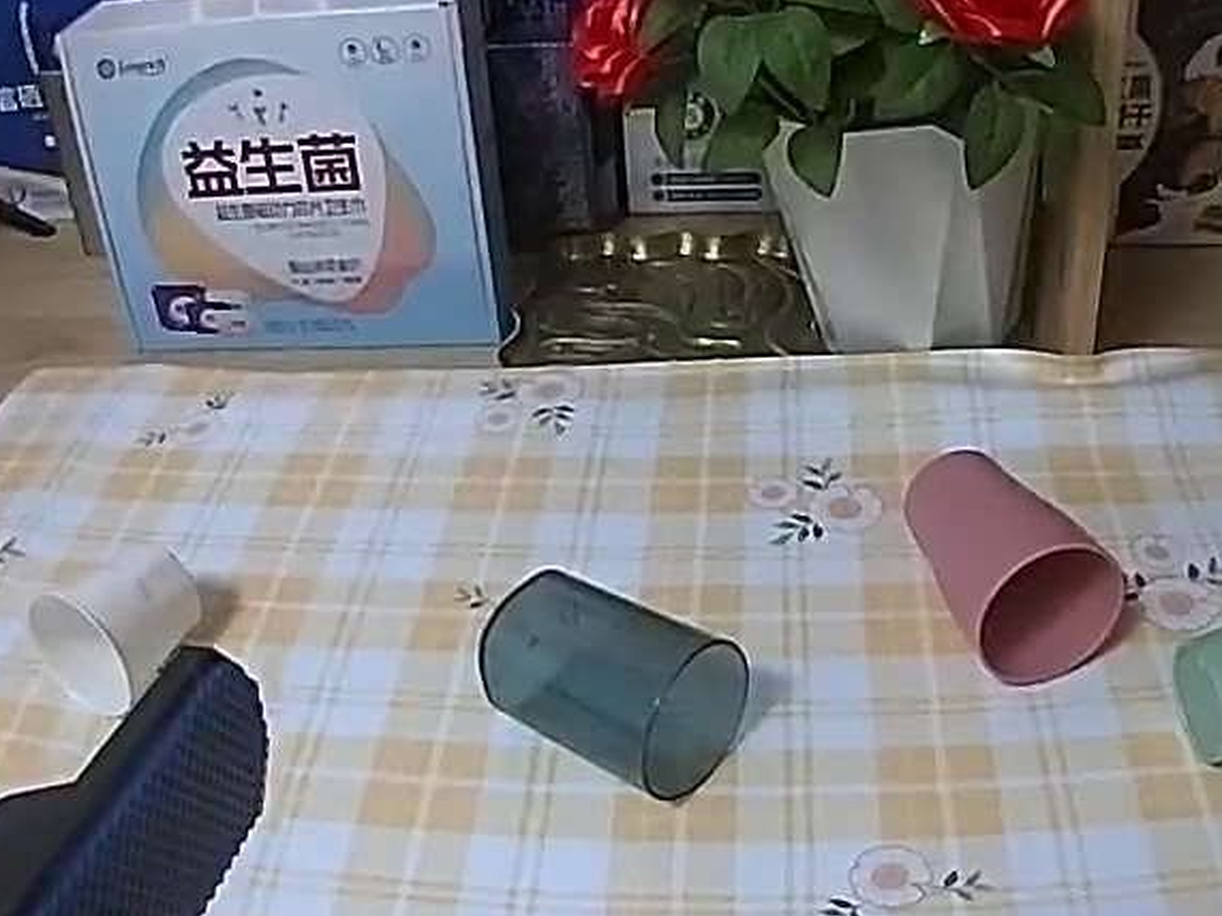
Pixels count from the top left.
If the robot grabbed the white cup at pixel (x=112, y=630) when it meant to grab the pink cup at pixel (x=1039, y=621), did it err to the right or left? Return JSON. Answer: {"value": "left"}
For an arm entering from the right edge of the camera's view, which of the white cup at pixel (x=112, y=630) or the pink cup at pixel (x=1039, y=621) is first in line? Return JSON. Answer: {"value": "the pink cup"}
